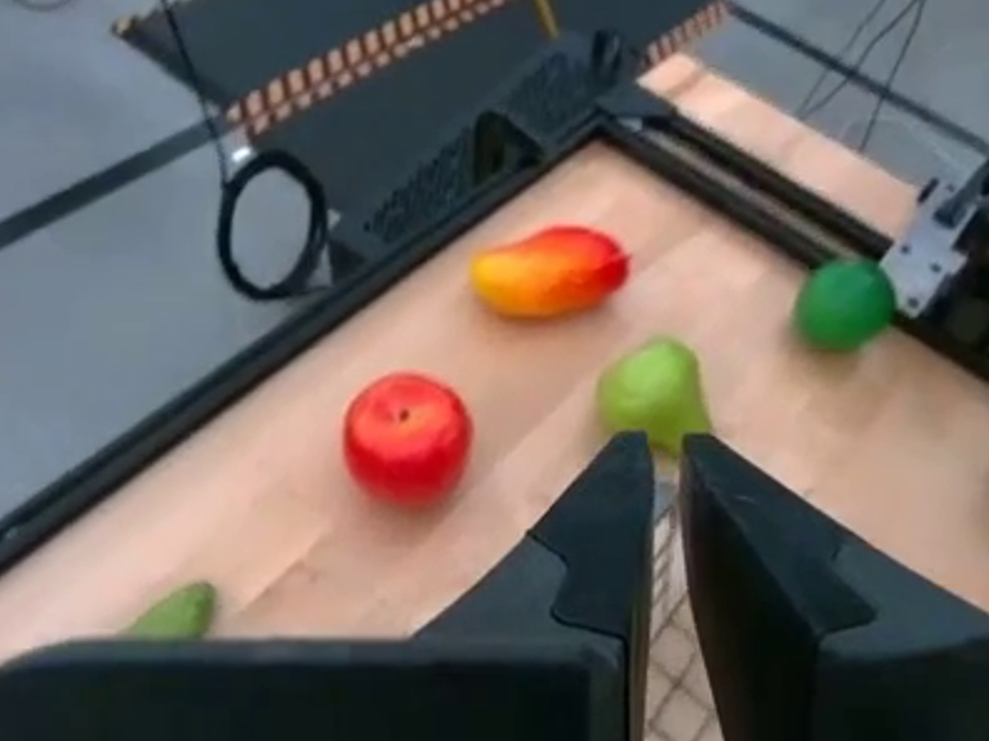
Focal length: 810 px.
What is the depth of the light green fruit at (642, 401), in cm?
54.5
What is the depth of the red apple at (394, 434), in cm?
47.6
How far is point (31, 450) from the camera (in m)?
1.341
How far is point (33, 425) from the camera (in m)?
1.366
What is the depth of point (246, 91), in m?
1.911
